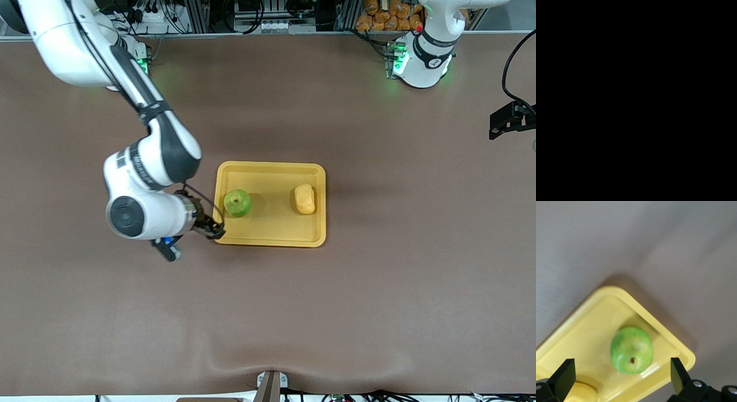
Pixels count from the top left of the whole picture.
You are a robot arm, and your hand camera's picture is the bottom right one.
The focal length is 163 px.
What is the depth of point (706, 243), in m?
0.26
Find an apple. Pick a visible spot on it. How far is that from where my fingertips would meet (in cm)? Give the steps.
Where the fingertips would meet: at (623, 361), depth ~ 16.4 cm
Apple: at (632, 350), depth ~ 27.9 cm
Forward = object depth - fingertip depth = 27.9 - 16.4 = 11.5 cm
Right of the fingertips ~ 0.8 cm
Down from the fingertips ~ 2.3 cm
Distance = sqrt(forward**2 + right**2 + down**2) = sqrt(11.5**2 + 0.8**2 + 2.3**2) = 11.8 cm
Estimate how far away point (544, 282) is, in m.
0.27
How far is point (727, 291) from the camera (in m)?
0.30
